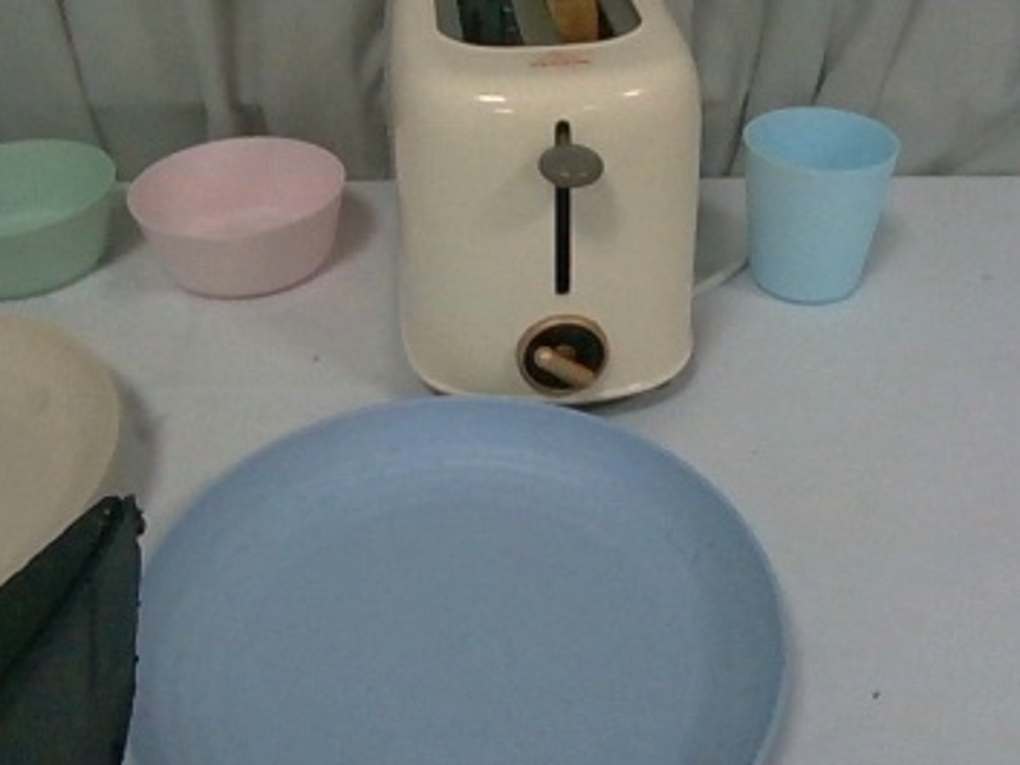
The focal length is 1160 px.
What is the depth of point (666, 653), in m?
0.40
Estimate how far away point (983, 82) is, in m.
0.68
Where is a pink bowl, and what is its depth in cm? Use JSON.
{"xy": [267, 246], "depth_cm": 60.2}
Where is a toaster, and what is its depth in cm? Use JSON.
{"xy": [541, 151], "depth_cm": 45.4}
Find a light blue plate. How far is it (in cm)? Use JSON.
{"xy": [463, 662], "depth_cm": 40.0}
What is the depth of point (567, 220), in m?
0.47
